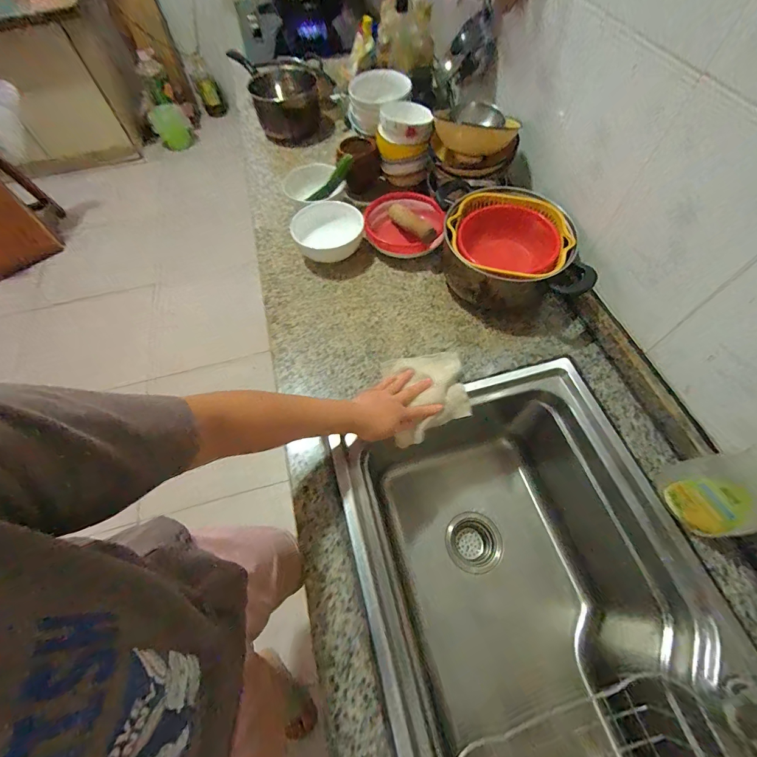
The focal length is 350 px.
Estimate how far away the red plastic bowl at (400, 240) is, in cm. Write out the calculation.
Endpoints: (364, 225), (443, 225)
True size: about 17.8 cm
Apparent size = 443 - 364 = 79 px
Depth = focal length * true size / apparent size = 350 * 17.8 / 79 = 78.9 cm
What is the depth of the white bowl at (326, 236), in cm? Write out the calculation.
Endpoints: (289, 230), (363, 230)
True size: about 16.4 cm
Apparent size = 363 - 289 = 74 px
Depth = focal length * true size / apparent size = 350 * 16.4 / 74 = 77.6 cm
